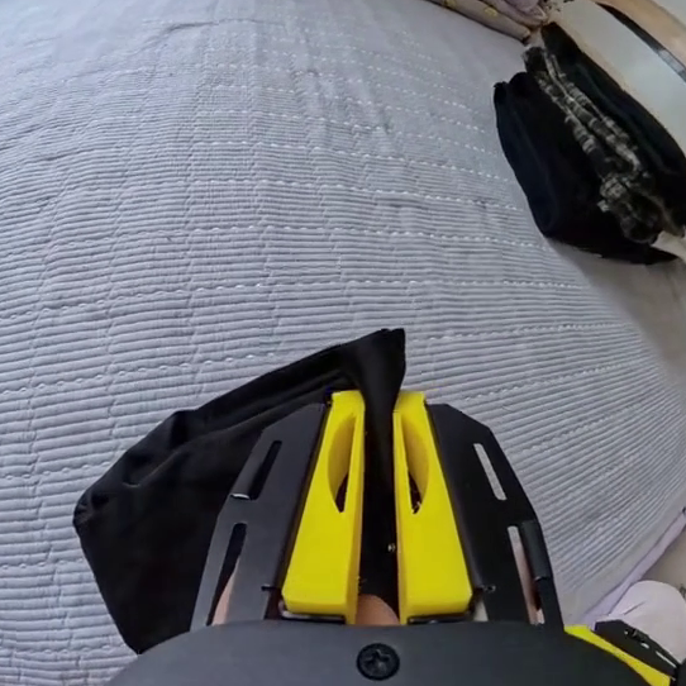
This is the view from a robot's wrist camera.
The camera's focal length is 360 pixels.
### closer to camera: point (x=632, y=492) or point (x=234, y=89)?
Point (x=632, y=492)

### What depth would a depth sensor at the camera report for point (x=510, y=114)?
603 mm

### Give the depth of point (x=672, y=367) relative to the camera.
574 mm

